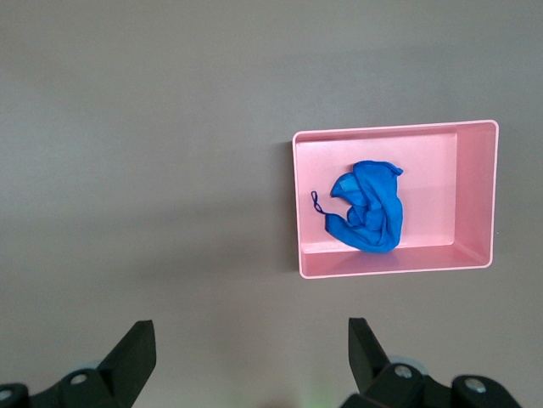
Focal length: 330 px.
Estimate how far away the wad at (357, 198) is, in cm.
61.8
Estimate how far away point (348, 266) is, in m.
0.588
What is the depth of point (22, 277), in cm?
66.6
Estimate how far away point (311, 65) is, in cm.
59.0
